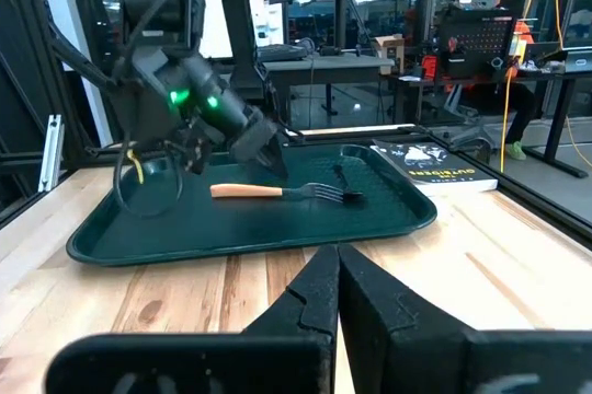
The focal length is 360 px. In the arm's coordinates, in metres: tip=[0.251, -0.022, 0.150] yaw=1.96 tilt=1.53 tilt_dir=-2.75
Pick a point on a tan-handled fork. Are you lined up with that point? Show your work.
Tan-handled fork: at (261, 192)
Spot straight below the gripper: below the picture
Gap right in the picture ≈ -0.080 m
Gap up in the picture ≈ 0.411 m
Picture right, in the arm's axes = (cos(yaw), sin(yaw)) = (cos(1.96), sin(1.96)) = (-0.379, 0.925)
Picture up, in the arm's axes = (-sin(yaw), cos(yaw)) = (-0.925, -0.379)
Move = gap right * picture right + gap up * picture up = -0.080 * (-0.379, 0.925) + 0.411 * (-0.925, -0.379) = (-0.350, -0.230) m
Goal = tip + move = (0.251, -0.022) + (-0.350, -0.230) = (-0.099, -0.252) m
Distance to move = sqrt((-0.350)^2 + (-0.230)^2) = 0.419 m
Lined up (within 0.02 m)? 0.419 >= 0.02, so no
